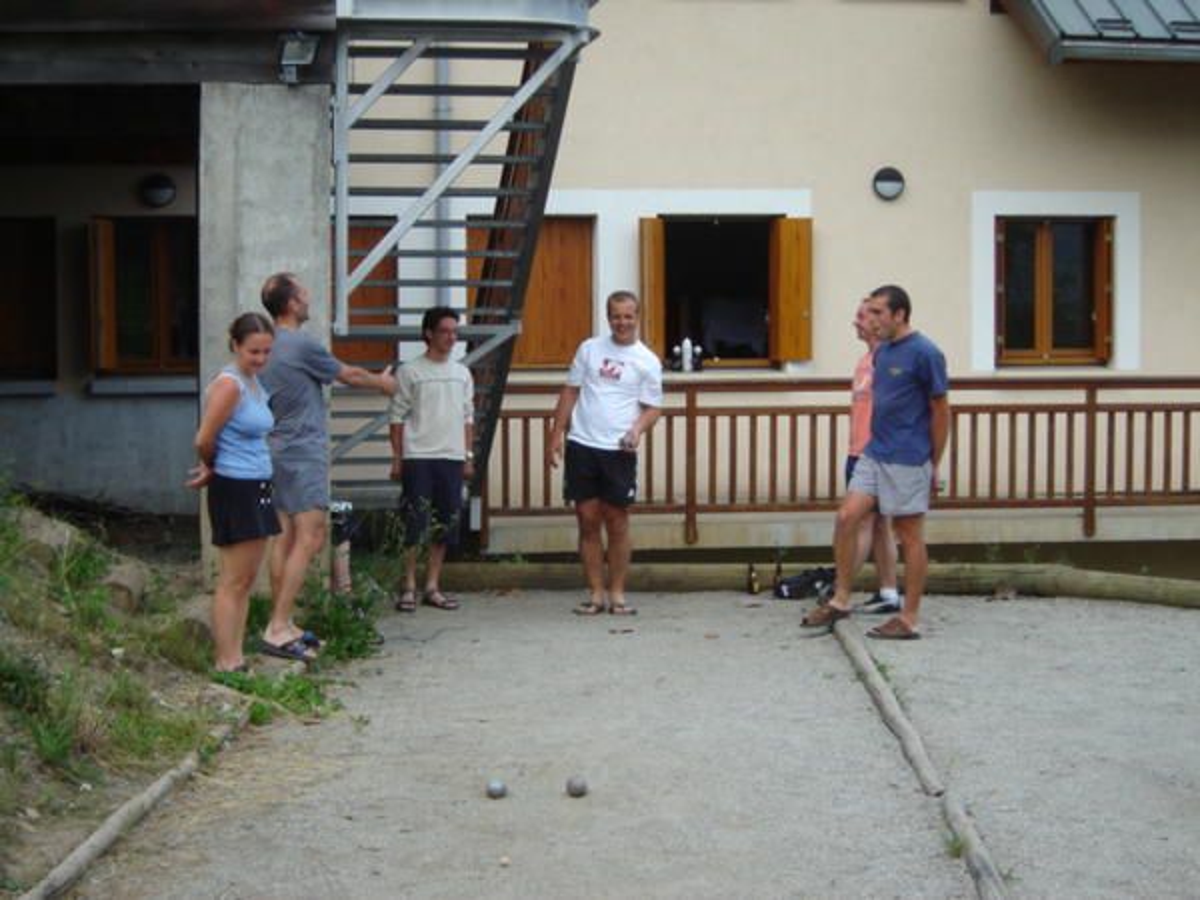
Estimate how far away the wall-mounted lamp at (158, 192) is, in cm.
1706.2
